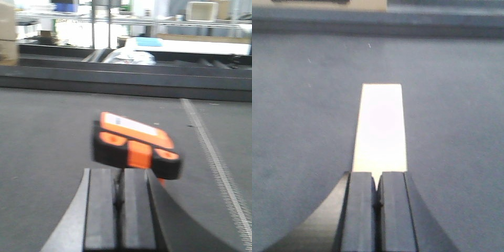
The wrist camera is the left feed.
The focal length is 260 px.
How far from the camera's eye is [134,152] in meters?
0.257

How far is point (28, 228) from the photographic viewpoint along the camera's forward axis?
373 millimetres

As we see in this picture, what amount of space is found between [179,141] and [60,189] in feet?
1.000

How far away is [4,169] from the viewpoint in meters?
0.489

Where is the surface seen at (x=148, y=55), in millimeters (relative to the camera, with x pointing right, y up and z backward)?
(140, 443, -1634)

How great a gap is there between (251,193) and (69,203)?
0.314 m

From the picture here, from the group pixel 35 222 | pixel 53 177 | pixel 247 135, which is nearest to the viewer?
pixel 35 222

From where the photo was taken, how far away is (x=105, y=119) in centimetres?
27.2

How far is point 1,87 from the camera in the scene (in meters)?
0.901

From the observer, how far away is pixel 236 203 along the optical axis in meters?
0.445

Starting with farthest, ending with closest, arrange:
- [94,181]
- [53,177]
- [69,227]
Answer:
[53,177] → [94,181] → [69,227]

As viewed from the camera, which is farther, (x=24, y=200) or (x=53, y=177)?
(x=53, y=177)

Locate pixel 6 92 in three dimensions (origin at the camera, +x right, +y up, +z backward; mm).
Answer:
(-398, 112, -857)

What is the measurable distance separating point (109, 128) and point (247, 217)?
0.962ft

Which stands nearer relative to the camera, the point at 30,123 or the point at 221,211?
the point at 221,211

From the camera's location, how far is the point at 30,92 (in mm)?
869

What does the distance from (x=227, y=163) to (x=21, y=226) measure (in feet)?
1.321

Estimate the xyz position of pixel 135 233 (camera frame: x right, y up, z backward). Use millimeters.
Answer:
(3, -31, -77)

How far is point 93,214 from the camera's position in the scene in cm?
9.3

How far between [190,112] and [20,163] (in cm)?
50.2

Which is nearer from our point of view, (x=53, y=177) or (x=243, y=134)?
(x=53, y=177)

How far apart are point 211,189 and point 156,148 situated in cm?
25.3
